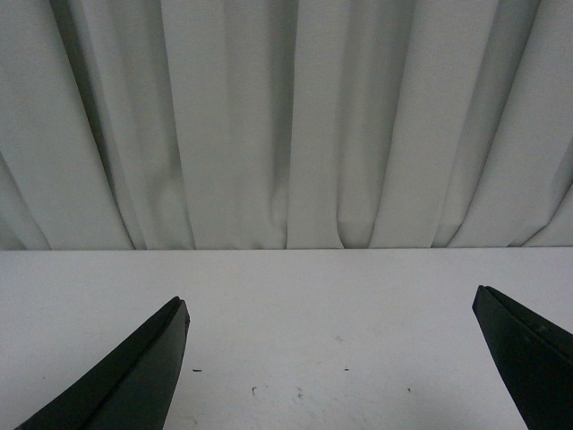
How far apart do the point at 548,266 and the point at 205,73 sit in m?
0.52

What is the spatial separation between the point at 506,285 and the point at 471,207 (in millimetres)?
112

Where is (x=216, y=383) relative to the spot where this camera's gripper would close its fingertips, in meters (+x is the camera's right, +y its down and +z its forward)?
(-0.077, 0.139, 0.247)

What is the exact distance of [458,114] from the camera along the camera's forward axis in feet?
1.27

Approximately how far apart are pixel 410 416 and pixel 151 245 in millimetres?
392

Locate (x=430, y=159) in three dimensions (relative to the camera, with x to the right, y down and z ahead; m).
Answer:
(0.170, -0.072, 0.422)

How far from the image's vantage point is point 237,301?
442 millimetres

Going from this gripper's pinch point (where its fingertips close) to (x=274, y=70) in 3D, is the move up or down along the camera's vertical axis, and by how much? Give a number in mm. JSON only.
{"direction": "up", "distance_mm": 181}

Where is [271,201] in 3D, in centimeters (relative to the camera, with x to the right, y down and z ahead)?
(-2.0, -2.4, 47.7)

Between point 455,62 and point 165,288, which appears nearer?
point 455,62

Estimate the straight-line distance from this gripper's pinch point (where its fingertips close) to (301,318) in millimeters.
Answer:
334

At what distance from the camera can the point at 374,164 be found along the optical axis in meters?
0.45

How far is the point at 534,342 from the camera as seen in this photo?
0.257 feet

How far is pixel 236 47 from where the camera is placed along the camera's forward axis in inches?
14.05

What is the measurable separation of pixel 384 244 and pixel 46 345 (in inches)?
17.27

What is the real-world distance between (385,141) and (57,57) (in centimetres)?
36.9

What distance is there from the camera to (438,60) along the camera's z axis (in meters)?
0.36

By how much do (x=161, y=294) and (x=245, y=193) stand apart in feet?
0.55

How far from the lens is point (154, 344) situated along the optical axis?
7.9 cm

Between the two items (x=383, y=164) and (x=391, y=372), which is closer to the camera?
(x=391, y=372)

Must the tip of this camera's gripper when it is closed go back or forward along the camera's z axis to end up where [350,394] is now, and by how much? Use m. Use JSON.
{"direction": "forward", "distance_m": 0.239}

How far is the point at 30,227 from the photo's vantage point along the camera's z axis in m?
0.50

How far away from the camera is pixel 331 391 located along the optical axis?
342 mm

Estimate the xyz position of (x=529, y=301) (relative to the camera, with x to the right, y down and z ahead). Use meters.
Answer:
(0.305, 0.103, 0.443)

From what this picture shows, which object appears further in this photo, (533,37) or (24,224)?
(24,224)
